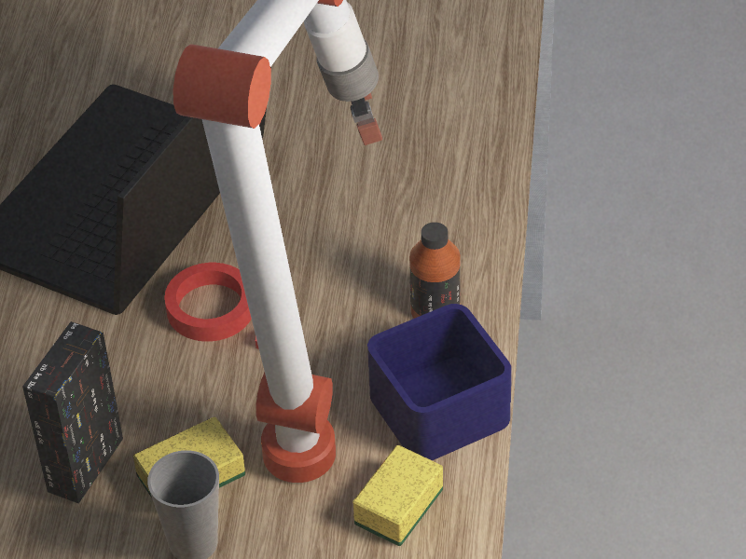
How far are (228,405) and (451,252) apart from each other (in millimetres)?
303

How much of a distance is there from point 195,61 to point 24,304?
78.4 cm

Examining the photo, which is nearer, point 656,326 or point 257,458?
point 257,458

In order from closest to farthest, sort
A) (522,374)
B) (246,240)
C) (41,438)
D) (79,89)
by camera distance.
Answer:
1. (246,240)
2. (41,438)
3. (79,89)
4. (522,374)

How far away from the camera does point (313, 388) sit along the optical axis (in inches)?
85.96

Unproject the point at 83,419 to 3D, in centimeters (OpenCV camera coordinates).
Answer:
(-30.4, 14.7, 219.4)

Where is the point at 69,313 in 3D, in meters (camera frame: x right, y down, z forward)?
(-0.354, 0.040, 2.437)

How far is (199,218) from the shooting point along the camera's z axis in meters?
2.534

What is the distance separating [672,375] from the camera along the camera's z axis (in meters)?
3.551

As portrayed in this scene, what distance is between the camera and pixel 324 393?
2195 millimetres

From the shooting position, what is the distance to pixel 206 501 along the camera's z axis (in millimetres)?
2111

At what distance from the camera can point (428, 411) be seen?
7.253 ft

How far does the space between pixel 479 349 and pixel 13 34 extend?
866 mm

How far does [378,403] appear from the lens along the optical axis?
2312 mm

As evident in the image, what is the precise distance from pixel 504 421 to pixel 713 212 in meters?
1.618

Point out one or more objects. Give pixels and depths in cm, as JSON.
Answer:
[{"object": "bin", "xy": [439, 381], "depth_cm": 234.6}, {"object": "cup", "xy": [186, 502], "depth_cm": 219.8}]

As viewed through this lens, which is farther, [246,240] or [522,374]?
[522,374]

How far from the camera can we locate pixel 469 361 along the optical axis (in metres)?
2.347
